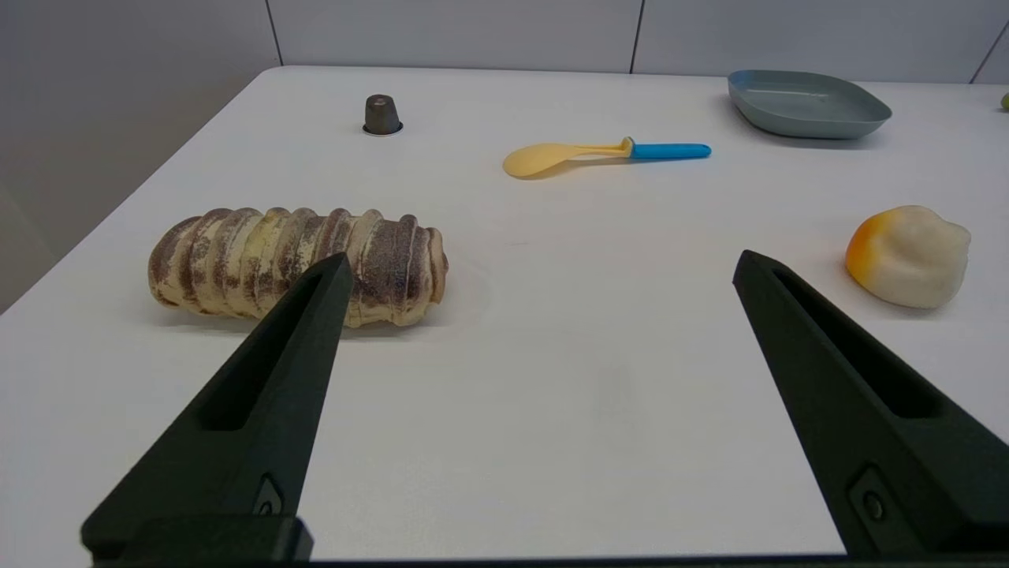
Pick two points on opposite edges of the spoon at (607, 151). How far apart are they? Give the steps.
True size ≈ 15.4 cm
Edge pixels: (503, 163), (686, 143)
Size in pixels = sqrt((686 - 503)^2 + (163 - 143)^2) = 184 px
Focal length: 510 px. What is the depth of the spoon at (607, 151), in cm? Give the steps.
Depth = focal length * true size / size in pixels = 510 * 15.4 / 184 = 42.7 cm
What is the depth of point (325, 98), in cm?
50.2
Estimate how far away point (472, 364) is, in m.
0.25
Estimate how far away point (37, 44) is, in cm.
55.9
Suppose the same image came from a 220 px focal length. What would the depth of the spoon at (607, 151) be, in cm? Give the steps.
Depth = focal length * true size / size in pixels = 220 * 15.4 / 184 = 18.4 cm
